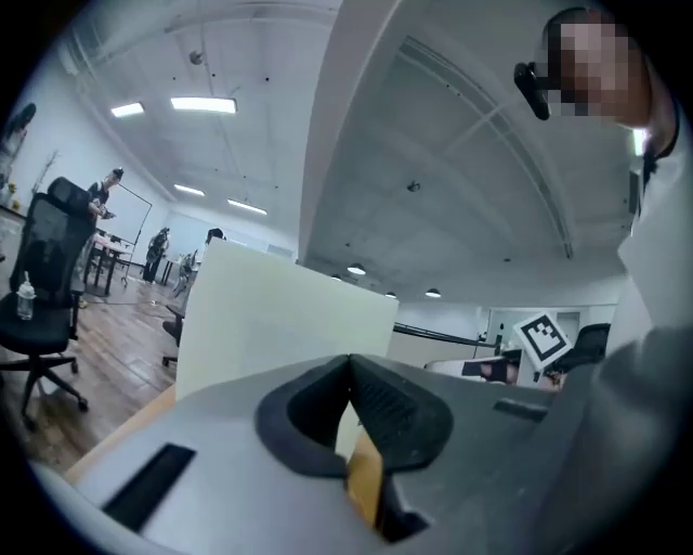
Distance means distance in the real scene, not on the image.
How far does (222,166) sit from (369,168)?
12.659 feet

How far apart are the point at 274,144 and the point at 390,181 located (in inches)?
95.80

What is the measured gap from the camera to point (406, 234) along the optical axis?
393.2 centimetres

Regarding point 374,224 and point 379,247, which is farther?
point 379,247

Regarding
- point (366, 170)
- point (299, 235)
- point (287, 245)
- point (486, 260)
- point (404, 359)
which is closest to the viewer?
point (404, 359)

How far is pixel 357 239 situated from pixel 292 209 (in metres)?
2.119

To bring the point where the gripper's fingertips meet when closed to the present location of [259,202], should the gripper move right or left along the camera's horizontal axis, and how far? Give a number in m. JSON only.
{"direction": "left", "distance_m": 2.735}

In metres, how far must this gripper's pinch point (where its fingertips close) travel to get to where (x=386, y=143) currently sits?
2.900

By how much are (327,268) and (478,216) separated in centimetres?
555.1

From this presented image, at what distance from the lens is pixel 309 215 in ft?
7.430

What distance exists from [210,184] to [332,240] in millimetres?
4360

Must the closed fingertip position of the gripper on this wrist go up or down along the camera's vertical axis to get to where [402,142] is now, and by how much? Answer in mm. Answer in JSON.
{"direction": "up", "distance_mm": 2028}

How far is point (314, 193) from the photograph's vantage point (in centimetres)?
174.9

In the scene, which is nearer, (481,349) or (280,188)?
(481,349)

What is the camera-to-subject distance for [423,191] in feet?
8.859

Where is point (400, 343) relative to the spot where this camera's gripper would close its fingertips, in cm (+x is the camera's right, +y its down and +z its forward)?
(30.4, 35.2, 79.0)

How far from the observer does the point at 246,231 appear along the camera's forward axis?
4751 mm

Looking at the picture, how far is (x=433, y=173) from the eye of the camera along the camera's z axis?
7.564 feet

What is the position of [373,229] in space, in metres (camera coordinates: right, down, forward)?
(0.662, -1.180, 4.109)

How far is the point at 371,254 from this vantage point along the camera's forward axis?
17.010 ft

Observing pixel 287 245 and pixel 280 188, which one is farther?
pixel 287 245

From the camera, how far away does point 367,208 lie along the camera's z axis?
3.521m

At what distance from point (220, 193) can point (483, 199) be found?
22.681ft

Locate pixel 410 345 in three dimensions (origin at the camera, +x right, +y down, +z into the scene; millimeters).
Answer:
(391, 435, 921)

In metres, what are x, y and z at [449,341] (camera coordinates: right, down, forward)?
(0.751, 0.494, 1.032)

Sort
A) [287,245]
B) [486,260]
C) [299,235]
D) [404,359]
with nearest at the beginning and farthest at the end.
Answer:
[404,359]
[299,235]
[486,260]
[287,245]

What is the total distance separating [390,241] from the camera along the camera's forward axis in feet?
14.289
